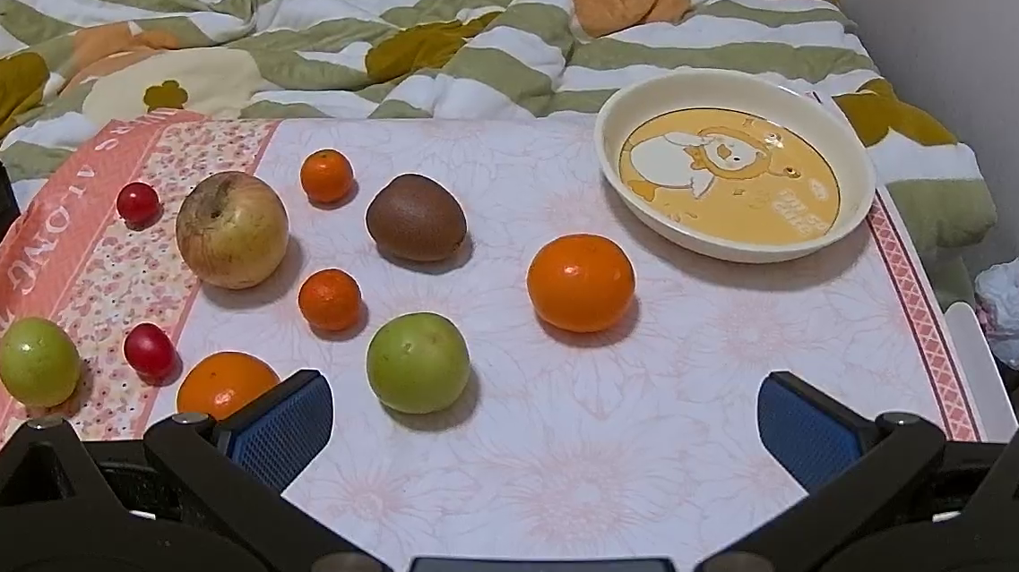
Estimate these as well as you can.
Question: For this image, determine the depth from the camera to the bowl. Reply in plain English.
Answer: The distance from the camera to the bowl is 18.6 inches.

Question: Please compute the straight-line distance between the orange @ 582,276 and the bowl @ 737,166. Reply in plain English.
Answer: Straight-line distance, the orange @ 582,276 to the bowl @ 737,166: 7.2 inches.

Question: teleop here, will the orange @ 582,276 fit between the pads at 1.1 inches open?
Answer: no

